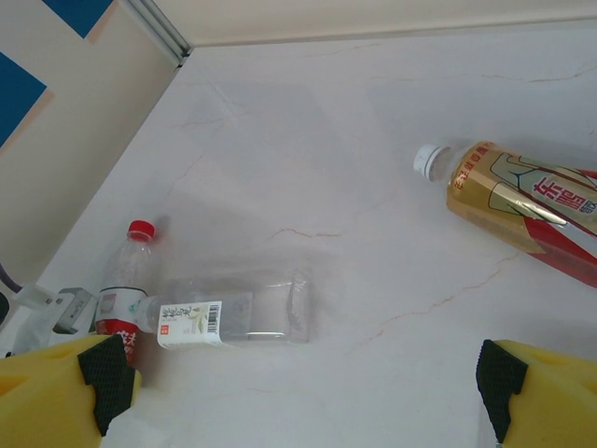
Along the camera's viewing axis, the point at (477, 425) is 25.9cm out.
The depth at the point at (547, 285) is 27.8cm.
Of the point at (366, 318) and the point at (527, 181), the one farther from the camera is the point at (366, 318).
Between the point at (366, 318) and the point at (547, 285), the distance is 14.4cm.
Between the point at (22, 164) and the point at (184, 431), the one closer to the camera is the point at (184, 431).
The range from the camera to the point at (150, 141) is 62.7cm.
The direct distance between the point at (22, 164) and the point at (477, 425) works out to 72.1cm.
